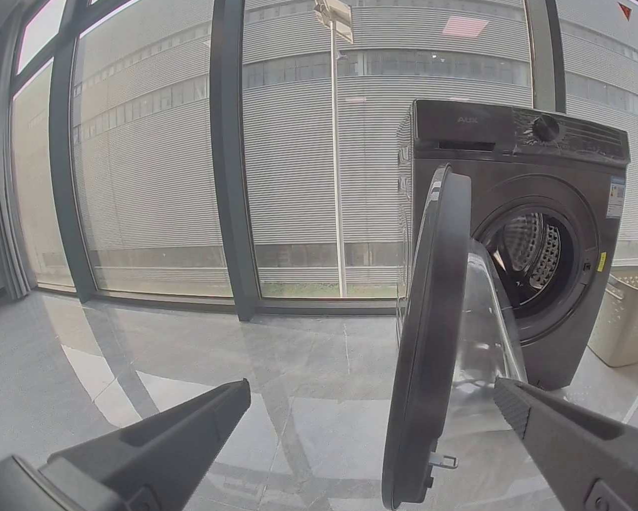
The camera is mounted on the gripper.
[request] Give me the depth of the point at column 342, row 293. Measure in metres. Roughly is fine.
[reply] Looks like 1.32m.
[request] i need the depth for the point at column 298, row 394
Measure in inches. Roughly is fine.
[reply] Looks like 33in.
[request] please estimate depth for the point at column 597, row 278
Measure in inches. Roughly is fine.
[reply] Looks like 17in.
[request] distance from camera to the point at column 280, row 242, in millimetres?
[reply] 1311mm.
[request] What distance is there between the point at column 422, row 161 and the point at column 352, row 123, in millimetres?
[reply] Just about 715mm.
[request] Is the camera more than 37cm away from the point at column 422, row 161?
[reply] yep
